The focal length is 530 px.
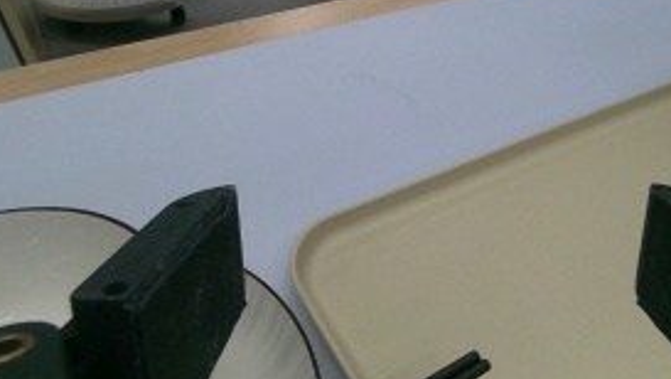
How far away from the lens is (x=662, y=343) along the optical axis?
222 millimetres

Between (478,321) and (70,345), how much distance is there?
0.198 metres

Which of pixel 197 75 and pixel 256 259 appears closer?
pixel 256 259

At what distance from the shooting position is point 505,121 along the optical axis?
1.160ft

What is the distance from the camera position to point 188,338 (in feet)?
0.252

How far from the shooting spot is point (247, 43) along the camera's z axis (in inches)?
18.93

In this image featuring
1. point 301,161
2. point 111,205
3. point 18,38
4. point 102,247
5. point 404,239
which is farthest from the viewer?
point 18,38

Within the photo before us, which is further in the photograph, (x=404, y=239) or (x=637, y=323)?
(x=404, y=239)

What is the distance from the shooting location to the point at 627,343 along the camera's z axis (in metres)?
0.223

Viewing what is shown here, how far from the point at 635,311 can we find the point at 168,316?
23.3cm

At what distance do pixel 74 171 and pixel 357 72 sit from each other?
0.668ft

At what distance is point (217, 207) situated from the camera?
8.9cm

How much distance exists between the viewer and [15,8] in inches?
47.98

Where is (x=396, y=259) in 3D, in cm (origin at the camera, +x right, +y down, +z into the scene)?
(3.1, 3.5, 26.4)

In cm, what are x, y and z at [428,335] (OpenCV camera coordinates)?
(4.1, 6.4, 23.1)

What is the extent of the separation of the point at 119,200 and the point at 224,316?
23.9 cm

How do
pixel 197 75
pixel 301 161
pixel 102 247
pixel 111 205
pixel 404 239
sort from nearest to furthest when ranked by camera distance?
1. pixel 102 247
2. pixel 404 239
3. pixel 111 205
4. pixel 301 161
5. pixel 197 75

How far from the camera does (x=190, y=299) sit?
0.255 feet

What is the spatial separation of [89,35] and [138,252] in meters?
1.902

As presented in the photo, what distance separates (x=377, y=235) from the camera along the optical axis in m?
0.277

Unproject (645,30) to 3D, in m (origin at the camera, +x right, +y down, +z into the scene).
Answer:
(0.283, -0.145, 0.458)

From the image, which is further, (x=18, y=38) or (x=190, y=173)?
(x=18, y=38)

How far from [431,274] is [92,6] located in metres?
1.738
